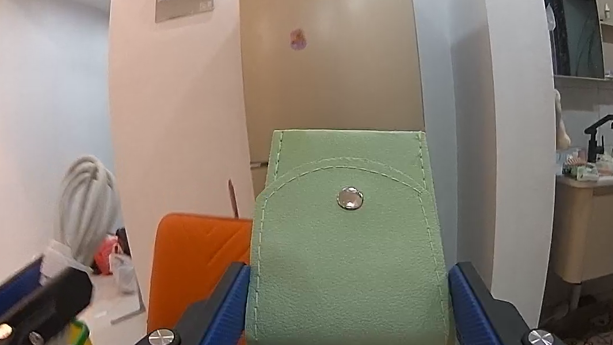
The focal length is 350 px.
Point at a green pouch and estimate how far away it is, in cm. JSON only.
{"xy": [340, 280], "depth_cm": 11.6}
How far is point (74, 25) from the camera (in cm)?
230.8
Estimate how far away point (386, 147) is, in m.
0.153
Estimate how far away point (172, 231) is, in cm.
67.3
